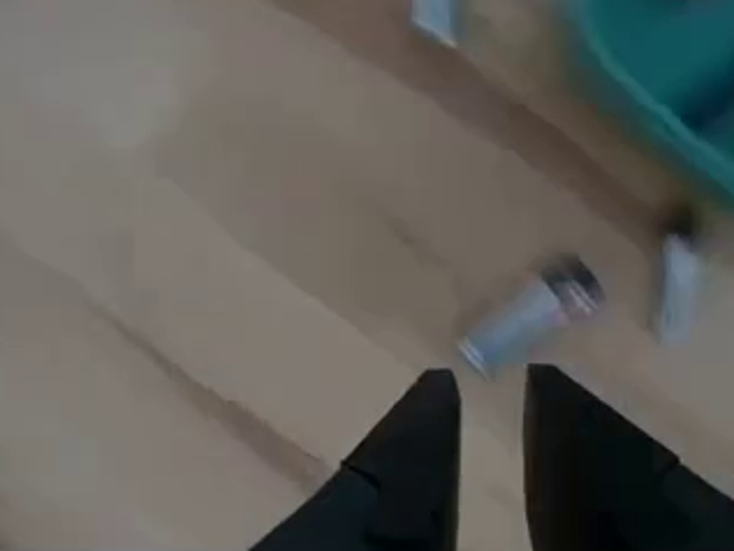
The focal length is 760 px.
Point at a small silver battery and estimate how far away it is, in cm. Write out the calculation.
Pixel: (561, 297)
Edges: (461, 352), (593, 275)
Size in the image = √((593 − 461)² + (352 − 275)²) = 153 px
Actual size ≈ 5.1 cm
Distance = focal length × actual size ÷ size in the image = 760 × 5.1 ÷ 153 = 25.3 cm
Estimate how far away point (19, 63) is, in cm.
24.0
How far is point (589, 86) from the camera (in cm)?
24.4
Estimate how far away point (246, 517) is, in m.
0.255
